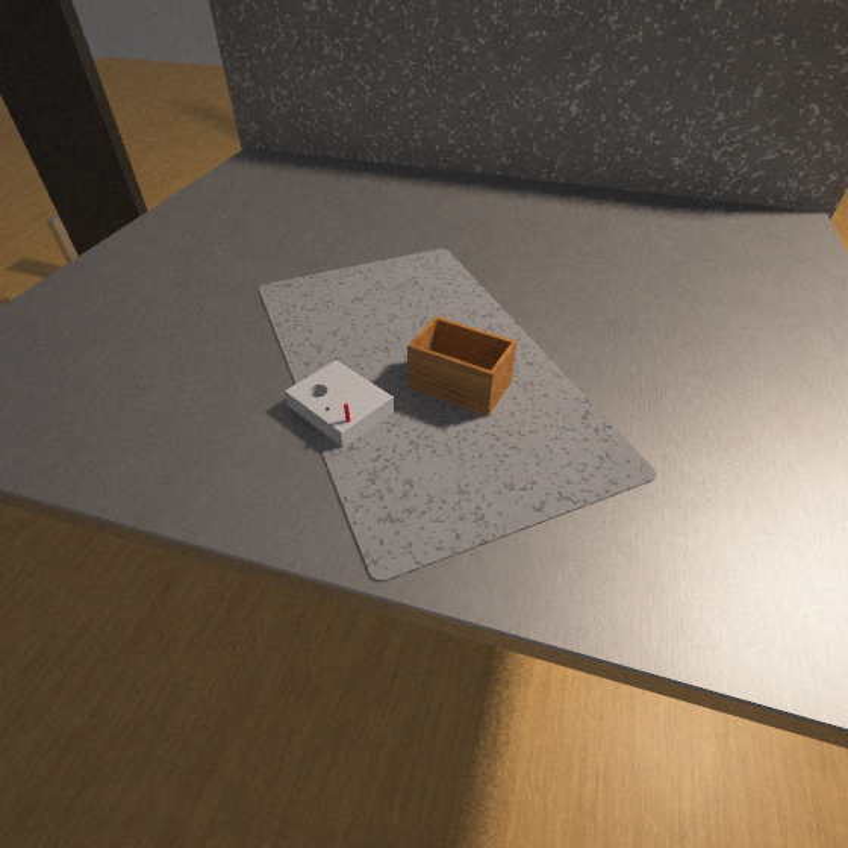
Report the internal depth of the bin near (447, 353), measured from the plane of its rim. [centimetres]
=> around 5.3 centimeters
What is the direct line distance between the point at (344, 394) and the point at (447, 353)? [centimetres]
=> around 13.7 centimeters
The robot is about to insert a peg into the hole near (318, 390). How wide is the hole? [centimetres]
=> around 2.0 centimeters
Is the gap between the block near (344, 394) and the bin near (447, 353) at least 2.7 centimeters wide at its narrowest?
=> yes
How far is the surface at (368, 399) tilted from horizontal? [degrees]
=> around 0°
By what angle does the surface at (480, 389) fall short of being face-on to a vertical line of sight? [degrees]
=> around 90°
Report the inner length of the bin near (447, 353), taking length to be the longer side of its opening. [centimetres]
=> around 9.0 centimeters
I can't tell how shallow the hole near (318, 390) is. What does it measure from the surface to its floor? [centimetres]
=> around 1.5 centimeters
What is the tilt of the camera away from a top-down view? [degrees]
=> around 45°
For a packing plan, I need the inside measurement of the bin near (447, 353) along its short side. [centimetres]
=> around 5.4 centimeters
